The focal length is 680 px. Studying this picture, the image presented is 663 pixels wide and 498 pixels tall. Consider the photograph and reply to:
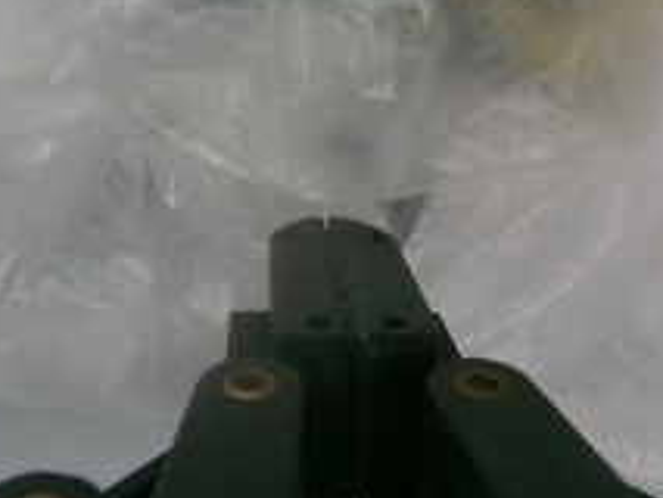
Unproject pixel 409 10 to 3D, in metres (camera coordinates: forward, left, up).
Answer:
(0.165, -0.018, 0.058)

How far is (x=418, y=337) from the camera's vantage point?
0.266ft

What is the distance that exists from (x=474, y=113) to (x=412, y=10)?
2.9 centimetres

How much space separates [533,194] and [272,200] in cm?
6.2

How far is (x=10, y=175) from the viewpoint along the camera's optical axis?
14.3 cm

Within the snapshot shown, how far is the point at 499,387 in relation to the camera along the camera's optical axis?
7.5cm

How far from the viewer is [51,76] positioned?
0.15 m

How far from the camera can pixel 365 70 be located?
0.16 metres

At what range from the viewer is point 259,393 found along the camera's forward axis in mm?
70

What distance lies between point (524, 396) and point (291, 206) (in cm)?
9.1

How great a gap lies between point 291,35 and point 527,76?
0.192ft

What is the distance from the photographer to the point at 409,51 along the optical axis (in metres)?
0.17

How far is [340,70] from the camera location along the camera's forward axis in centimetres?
16.2

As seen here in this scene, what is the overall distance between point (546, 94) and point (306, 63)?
0.06 meters

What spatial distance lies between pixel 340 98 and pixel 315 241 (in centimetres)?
6.1

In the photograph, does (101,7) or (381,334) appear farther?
(101,7)

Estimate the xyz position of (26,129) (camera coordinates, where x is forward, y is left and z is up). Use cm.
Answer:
(14.6, 6.9, 2.7)

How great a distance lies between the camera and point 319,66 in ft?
0.53

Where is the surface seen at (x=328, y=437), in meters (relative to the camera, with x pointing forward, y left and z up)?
(0.081, 0.001, -0.022)
